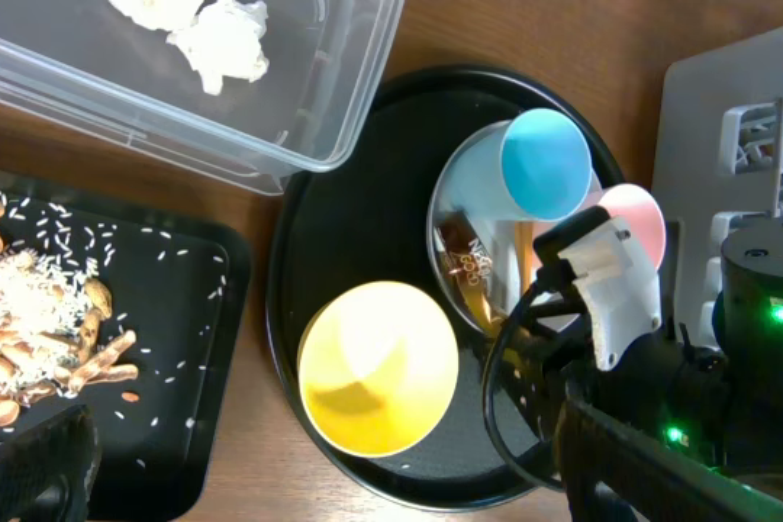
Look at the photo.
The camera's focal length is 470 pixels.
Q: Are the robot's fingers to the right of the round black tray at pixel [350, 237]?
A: no
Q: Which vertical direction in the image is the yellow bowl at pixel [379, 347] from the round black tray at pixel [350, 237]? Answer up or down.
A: down
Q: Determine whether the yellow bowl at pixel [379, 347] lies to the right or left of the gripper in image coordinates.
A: right
